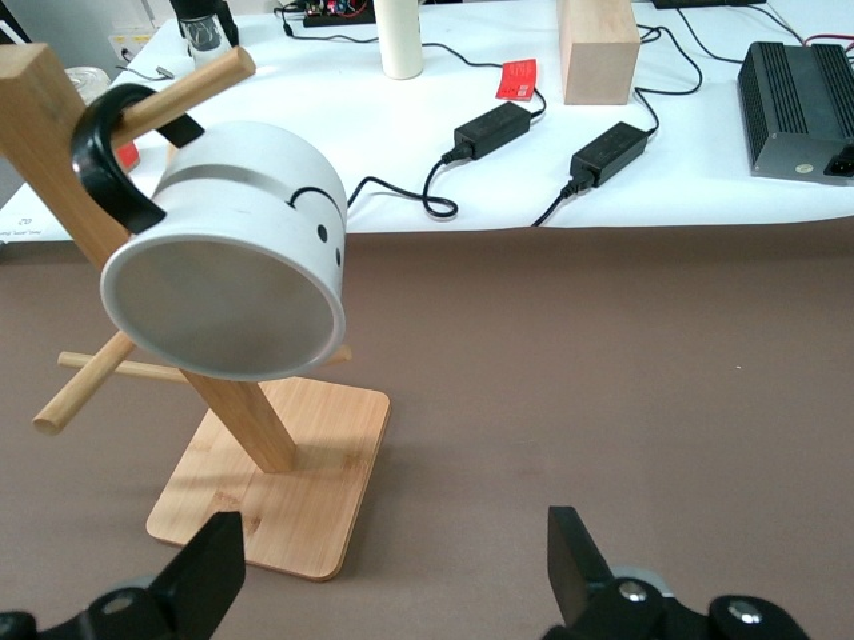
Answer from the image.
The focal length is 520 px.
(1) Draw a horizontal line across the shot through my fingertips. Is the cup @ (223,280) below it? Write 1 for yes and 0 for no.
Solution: 0.
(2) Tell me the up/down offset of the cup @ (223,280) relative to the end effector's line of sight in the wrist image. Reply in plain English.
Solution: Shift 8 cm up to line up.
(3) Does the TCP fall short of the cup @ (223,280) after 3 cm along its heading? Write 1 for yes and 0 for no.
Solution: 1
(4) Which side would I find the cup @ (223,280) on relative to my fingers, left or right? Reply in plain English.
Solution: left
